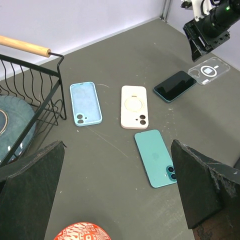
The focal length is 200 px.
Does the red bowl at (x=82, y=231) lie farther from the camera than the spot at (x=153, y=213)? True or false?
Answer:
False.
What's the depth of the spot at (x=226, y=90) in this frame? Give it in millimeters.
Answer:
About 635 mm.
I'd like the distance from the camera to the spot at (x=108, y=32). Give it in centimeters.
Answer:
About 79.3 cm.
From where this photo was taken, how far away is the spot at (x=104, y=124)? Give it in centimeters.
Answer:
About 53.6 cm.
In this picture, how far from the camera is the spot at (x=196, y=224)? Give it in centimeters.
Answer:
About 10.3 cm.
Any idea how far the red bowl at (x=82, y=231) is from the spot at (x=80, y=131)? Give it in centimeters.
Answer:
About 24.5 cm.
